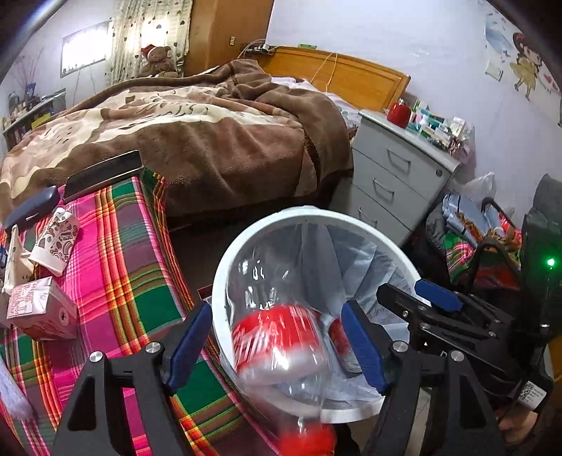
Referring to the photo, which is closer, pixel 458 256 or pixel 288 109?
pixel 458 256

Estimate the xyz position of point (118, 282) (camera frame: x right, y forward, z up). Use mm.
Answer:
(-156, 168, -36)

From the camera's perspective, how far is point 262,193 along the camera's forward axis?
0.66 meters

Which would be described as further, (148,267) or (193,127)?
(193,127)

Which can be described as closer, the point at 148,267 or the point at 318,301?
the point at 148,267

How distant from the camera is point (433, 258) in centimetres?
43.2

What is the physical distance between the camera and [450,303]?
0.15 m

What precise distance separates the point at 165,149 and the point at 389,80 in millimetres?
1074

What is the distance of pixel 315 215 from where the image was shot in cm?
26.9

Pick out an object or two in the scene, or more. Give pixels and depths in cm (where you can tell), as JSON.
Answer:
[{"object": "clear plastic bottle", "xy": [277, 333]}, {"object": "brown blanket", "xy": [210, 133], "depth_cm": 52.7}, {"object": "case", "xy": [31, 207]}, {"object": "plaid cloth", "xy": [133, 274], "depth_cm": 17.8}, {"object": "pink carton", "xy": [38, 309]}, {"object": "patterned paper cup", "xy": [56, 241]}]

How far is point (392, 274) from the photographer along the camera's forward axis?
0.852 ft

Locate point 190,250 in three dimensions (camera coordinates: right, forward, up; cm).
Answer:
(-26.3, 61.4, -1.1)

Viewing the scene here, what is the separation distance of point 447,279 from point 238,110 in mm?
879

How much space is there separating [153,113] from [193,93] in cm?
36.9

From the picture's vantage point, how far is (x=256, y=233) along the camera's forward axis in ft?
0.77

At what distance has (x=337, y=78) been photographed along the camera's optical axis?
947mm

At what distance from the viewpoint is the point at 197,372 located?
13.8 centimetres

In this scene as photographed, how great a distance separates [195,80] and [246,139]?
1.00m
